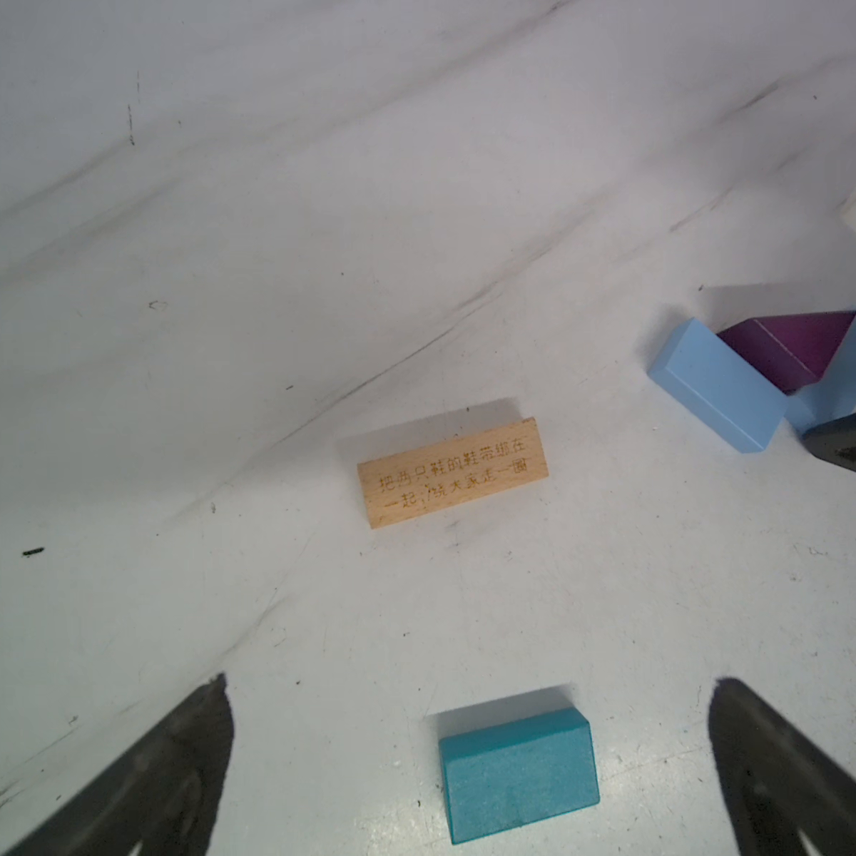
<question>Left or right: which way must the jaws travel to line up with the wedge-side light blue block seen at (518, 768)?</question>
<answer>Confirmed: right.</answer>
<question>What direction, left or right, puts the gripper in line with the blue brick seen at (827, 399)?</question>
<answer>Right, no doubt.</answer>
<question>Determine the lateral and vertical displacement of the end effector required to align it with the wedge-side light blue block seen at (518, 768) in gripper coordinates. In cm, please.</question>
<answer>Aligning the claw with the wedge-side light blue block seen at (518, 768) in the gripper's own frame takes 2.6cm right and 10.4cm down.</answer>
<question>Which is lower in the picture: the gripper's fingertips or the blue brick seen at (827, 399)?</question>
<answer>In the picture, the gripper's fingertips appear lower than the blue brick seen at (827, 399).</answer>
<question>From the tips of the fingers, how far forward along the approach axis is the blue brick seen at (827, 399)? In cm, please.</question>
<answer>That'd be 14.3cm.</answer>
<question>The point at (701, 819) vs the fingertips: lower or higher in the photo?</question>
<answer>In the photo, the point at (701, 819) appears lower than the fingertips.</answer>
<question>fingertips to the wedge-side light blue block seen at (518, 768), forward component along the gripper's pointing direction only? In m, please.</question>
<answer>The wedge-side light blue block seen at (518, 768) is 0.046m ahead.</answer>
